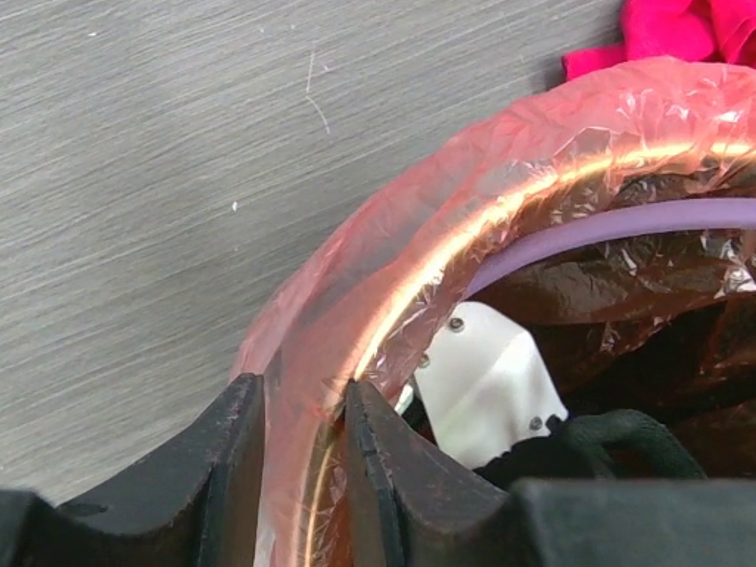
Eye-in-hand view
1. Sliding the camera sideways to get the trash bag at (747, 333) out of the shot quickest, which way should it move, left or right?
Left.
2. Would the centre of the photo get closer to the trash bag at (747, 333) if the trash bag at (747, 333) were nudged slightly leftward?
Yes.
